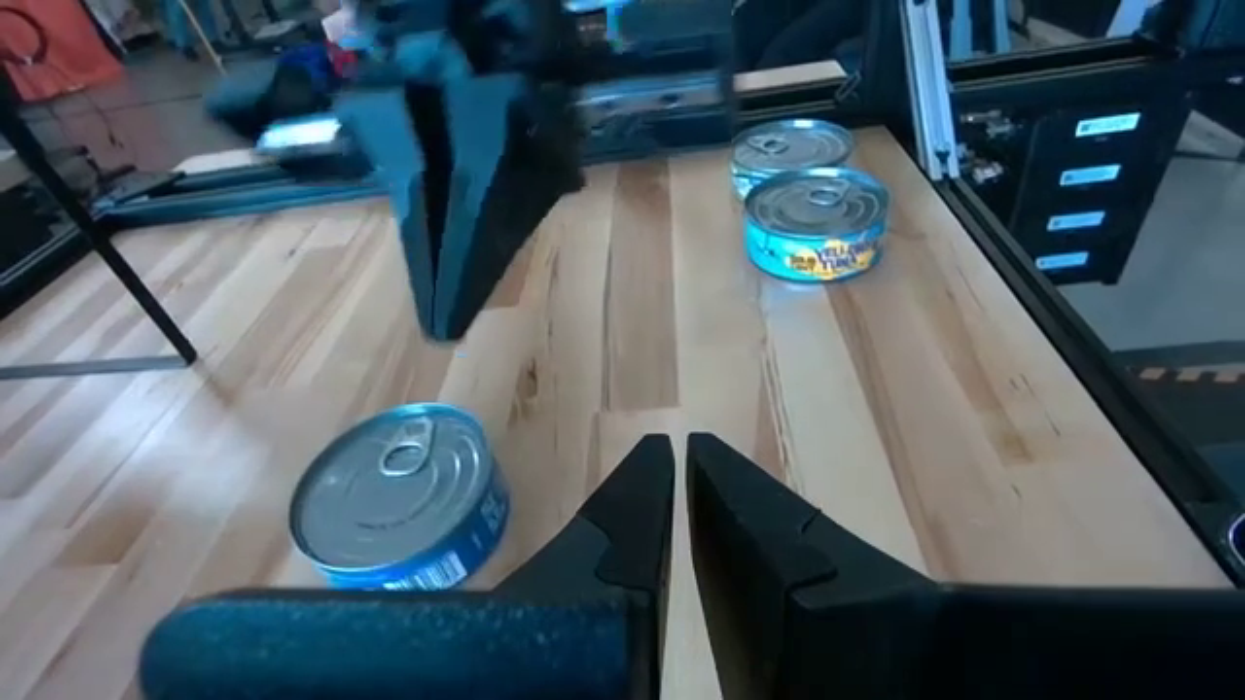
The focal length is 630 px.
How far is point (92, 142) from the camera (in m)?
3.847
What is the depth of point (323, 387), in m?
0.368
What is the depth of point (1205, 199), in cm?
171.5
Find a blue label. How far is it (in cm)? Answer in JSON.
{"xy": [1061, 261], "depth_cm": 58.5}
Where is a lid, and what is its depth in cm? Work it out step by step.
Pixel: (395, 483)
Edge pixels: (295, 536), (483, 442)
Apparent size = √((483 − 295)² + (536 − 442)²) = 210 px
True size ≈ 8.0 cm
Depth = focal length × true size ÷ apparent size = 630 × 8.0 ÷ 210 = 24.0 cm
